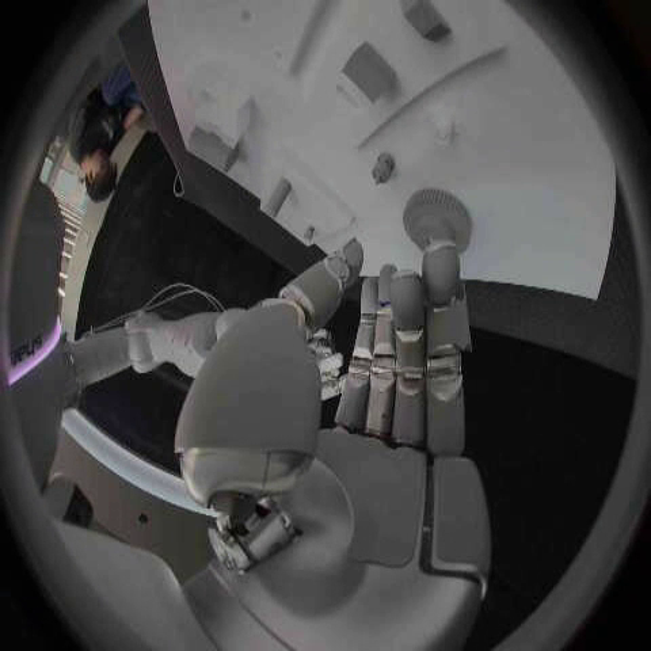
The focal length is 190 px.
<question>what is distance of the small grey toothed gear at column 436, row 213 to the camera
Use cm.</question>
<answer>Close to 11.8 centimeters.</answer>
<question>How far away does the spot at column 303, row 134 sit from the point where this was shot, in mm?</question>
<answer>126 millimeters.</answer>
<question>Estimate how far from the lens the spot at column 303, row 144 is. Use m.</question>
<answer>0.136 meters from the camera.</answer>
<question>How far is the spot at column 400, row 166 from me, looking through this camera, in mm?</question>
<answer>Maybe 112 millimeters.</answer>
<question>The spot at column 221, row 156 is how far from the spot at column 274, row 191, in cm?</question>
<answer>Straight line: 7.9 centimeters.</answer>
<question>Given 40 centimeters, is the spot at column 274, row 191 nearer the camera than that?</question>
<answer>yes</answer>
